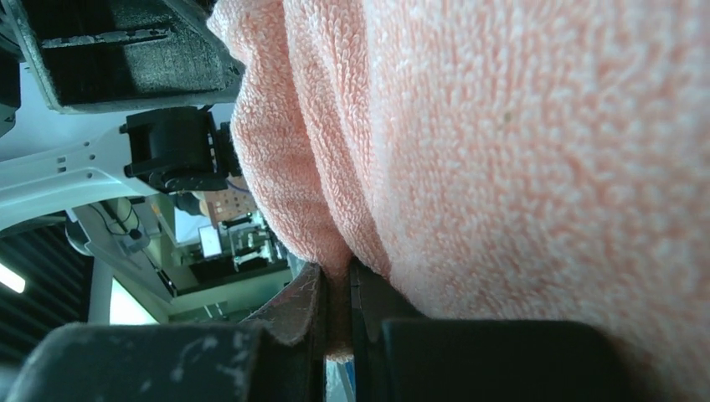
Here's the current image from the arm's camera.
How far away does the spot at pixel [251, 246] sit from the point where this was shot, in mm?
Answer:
3540 millimetres
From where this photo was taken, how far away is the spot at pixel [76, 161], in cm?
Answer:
35.3 centimetres
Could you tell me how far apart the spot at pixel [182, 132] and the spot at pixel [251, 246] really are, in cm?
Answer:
332.0 centimetres
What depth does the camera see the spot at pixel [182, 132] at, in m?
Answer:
0.366 metres
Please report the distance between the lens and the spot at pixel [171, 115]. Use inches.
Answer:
14.5 inches
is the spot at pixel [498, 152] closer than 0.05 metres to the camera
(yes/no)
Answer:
no
